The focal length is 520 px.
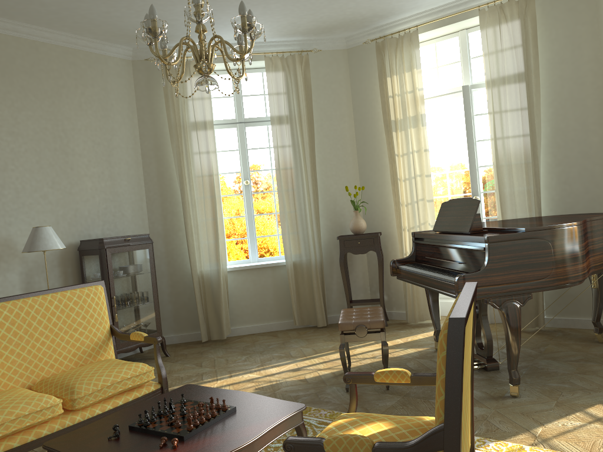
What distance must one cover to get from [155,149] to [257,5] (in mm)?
2144

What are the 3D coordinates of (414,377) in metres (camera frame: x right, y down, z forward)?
(0.48, 0.64, 2.21)

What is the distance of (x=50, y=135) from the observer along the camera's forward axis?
5.48 metres

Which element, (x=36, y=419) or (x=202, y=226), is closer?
(x=36, y=419)

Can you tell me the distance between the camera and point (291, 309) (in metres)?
6.63

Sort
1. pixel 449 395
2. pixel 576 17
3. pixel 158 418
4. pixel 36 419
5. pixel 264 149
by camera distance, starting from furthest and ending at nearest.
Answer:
pixel 264 149 → pixel 576 17 → pixel 36 419 → pixel 158 418 → pixel 449 395

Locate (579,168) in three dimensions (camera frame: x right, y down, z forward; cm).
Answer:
(278, -58, 522)

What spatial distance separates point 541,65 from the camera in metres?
5.36

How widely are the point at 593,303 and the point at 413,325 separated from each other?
2.00 meters

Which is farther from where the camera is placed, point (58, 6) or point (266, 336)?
point (266, 336)

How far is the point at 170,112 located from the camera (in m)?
6.23

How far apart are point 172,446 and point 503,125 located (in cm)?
463

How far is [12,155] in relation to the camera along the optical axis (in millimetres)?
5150

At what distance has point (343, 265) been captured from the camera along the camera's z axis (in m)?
6.31

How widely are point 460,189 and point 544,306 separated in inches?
63.8

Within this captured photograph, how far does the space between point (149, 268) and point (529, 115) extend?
430cm

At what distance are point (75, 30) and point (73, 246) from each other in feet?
7.51

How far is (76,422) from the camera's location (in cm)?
294

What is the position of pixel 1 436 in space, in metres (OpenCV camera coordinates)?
(-1.51, 1.06, 2.63)

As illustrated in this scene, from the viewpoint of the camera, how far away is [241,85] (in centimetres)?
682

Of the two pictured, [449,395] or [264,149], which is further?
[264,149]

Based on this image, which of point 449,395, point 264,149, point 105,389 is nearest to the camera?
point 449,395

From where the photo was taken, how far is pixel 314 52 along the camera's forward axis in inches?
262
